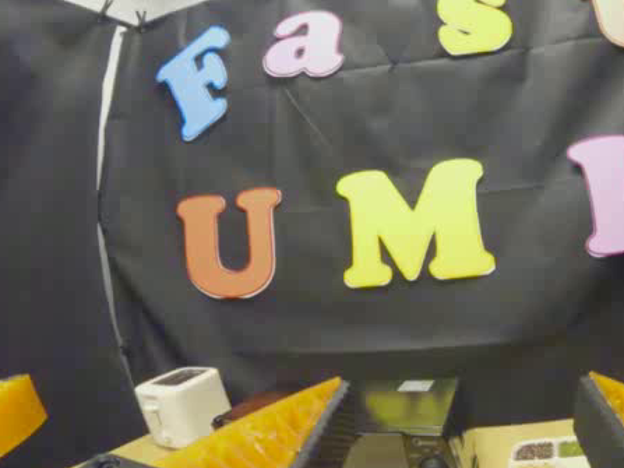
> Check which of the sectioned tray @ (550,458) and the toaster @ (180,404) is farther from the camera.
The toaster.
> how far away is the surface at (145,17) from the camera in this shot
145.1 cm.
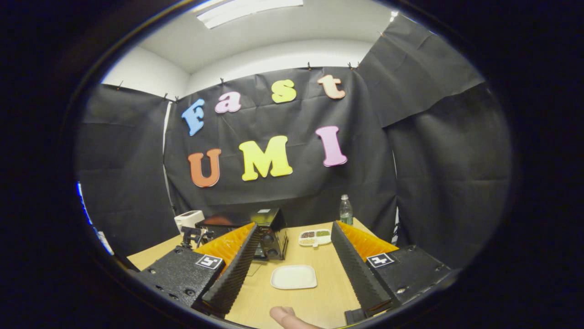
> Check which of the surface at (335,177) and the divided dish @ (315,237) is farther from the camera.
The surface at (335,177).
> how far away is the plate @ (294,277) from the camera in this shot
34.7 cm.
